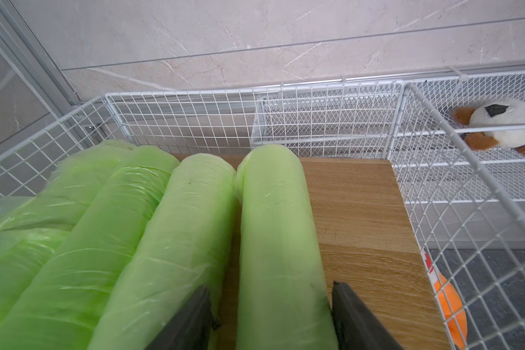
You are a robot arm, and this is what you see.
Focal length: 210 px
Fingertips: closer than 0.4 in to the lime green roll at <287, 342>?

No

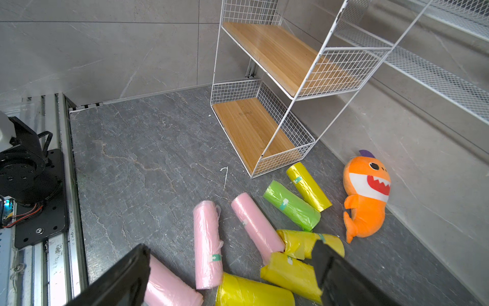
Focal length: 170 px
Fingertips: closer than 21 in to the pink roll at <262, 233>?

Yes

